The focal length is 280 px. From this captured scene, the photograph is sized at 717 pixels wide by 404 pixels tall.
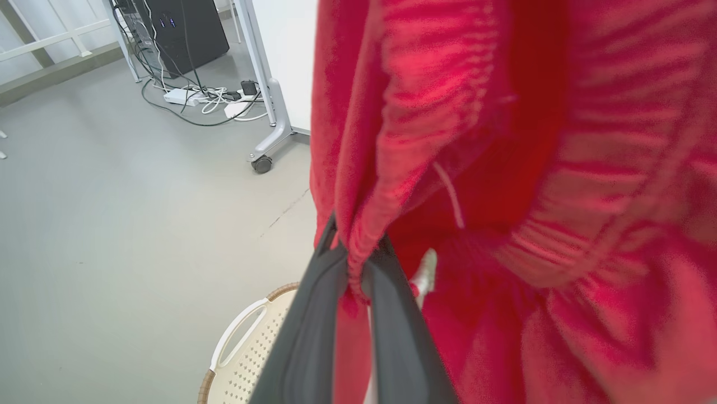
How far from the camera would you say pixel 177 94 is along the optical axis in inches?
55.41

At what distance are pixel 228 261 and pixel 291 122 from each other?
0.520 m

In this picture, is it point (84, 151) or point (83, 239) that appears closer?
point (83, 239)

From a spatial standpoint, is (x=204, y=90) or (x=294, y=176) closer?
(x=294, y=176)

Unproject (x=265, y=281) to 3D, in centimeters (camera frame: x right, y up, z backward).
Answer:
(-20.9, -19.0, -63.2)

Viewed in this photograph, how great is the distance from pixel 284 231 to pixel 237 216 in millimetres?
165

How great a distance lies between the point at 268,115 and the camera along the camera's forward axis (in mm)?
1208

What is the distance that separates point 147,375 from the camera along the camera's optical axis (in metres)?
0.504

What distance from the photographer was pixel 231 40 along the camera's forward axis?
216.1 centimetres

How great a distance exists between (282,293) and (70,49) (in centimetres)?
269.7

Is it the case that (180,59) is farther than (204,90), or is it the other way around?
(180,59)

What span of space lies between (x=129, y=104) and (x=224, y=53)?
33.44 inches

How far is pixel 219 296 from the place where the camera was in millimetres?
614

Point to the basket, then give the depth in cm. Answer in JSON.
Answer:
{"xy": [246, 353], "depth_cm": 42.2}

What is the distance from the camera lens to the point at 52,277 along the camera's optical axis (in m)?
0.674

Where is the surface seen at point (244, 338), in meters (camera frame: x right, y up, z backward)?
(-0.173, -0.215, -0.418)

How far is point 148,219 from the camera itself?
80.4 cm

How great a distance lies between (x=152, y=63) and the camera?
5.024ft
